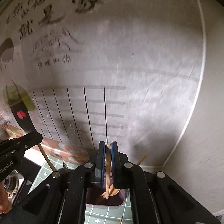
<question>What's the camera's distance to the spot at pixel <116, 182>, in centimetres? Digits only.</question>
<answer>6.5</answer>
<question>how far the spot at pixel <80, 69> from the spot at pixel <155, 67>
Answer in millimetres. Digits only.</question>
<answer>129</answer>
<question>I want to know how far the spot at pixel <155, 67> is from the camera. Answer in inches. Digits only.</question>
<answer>6.0</answer>
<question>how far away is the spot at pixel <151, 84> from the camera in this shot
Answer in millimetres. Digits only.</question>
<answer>168</answer>
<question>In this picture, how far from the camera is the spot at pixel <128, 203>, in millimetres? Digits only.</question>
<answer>236</answer>
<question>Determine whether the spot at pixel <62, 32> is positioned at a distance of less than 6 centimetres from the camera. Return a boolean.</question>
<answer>False</answer>
